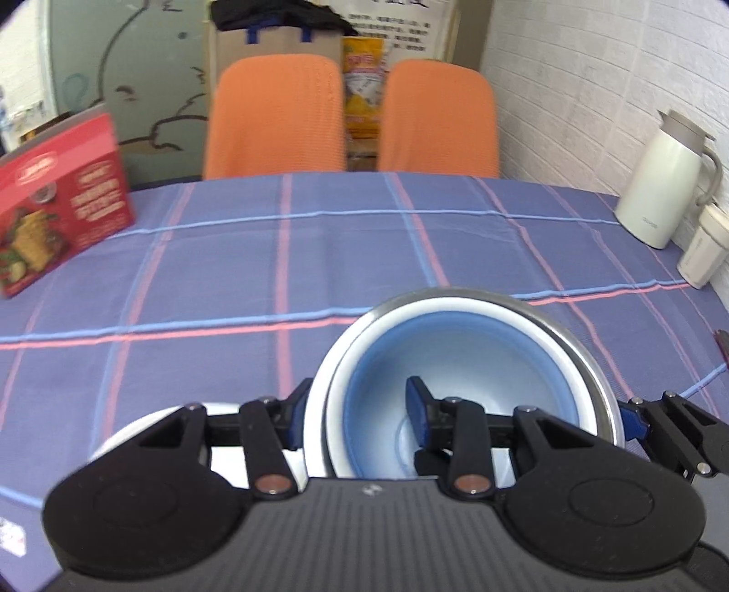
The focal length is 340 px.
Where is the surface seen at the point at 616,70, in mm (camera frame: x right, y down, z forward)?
(580, -562, 512)

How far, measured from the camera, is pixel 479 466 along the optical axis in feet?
0.218

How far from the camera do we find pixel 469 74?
0.790 meters

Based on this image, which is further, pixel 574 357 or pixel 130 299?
pixel 130 299

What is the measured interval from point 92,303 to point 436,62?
960 mm

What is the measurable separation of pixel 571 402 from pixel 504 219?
1.155 ft

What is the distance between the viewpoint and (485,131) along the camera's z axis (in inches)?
34.31

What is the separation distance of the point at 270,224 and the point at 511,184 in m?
0.405

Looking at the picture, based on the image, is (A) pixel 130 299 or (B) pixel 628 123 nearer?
(A) pixel 130 299

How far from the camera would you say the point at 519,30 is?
0.802 metres

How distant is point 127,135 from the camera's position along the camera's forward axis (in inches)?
40.54

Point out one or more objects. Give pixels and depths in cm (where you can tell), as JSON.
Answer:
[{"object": "white plate", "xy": [229, 465]}, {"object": "table", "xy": [228, 273], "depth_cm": 30.7}, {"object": "nested bowls", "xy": [460, 364]}]

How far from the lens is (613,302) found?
343mm

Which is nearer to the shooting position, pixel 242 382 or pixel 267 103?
pixel 242 382

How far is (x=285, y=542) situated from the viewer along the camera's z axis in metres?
0.044

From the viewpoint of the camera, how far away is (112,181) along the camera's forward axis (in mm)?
295

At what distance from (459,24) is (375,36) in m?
0.341

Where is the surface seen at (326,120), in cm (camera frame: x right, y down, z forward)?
(-12.4, -44.9, 74.5)
